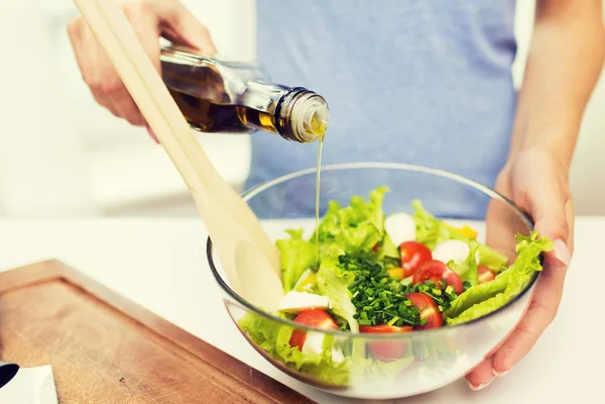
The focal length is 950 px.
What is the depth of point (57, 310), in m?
0.804
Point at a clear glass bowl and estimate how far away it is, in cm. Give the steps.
Location: (401, 350)
Edges: (229, 308), (537, 275)
Apparent span = sqrt((537 - 229)^2 + (308 - 275)^2) = 310 px
Actual span: about 21.2 cm
Distance from the camera = focal length * actual span / apparent span = 950 * 21.2 / 310 = 65.0 cm
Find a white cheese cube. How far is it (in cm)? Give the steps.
Location: (303, 302)
Edges: (279, 303), (329, 301)
Apparent span = sqrt((329 - 279)^2 + (303 - 301)^2) = 50 px
Actual span: about 3.6 cm
Distance from the camera = focal length * actual span / apparent span = 950 * 3.6 / 50 = 68.4 cm
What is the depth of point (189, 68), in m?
0.797
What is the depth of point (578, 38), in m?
0.943
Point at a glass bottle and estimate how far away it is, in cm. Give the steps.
Location: (239, 97)
Edges: (162, 73), (326, 125)
Apparent span = sqrt((326 - 162)^2 + (125 - 73)^2) = 172 px
Actual span: about 13.7 cm
Distance from the camera = focal length * actual span / apparent span = 950 * 13.7 / 172 = 75.7 cm
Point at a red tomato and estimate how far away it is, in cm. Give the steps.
Location: (386, 345)
Edges: (359, 327), (405, 351)
Apparent span = sqrt((405 - 359)^2 + (351 - 327)^2) = 52 px
Actual span: about 3.3 cm
Distance from the camera = focal length * actual span / apparent span = 950 * 3.3 / 52 = 60.3 cm
